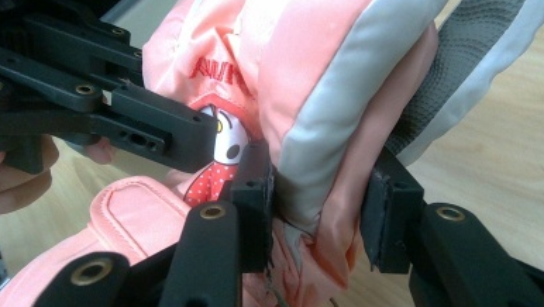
**Question:** The spot at x=176, y=90 is less than 200 millimeters from camera, true?
**Answer:** Yep

**Question:** What's the depth of the spot at x=375, y=73 in this frame, in mm? Roughly is fine.
**Answer:** ~65 millimeters

**Question:** Which is more close to camera, the spot at x=510, y=71 or the spot at x=392, y=76?
**Answer:** The spot at x=392, y=76

**Question:** Give me the depth of the spot at x=265, y=19. Use mm. Roughly is fine.
**Answer:** ~75 millimeters

**Question:** The spot at x=396, y=113 from the spot at x=510, y=71, distance, in mm? Roughly is fine.
**Answer:** ~251 millimeters

**Question:** Say the depth of the spot at x=396, y=113. Use mm. Roughly is fine.
**Answer:** ~78 millimeters

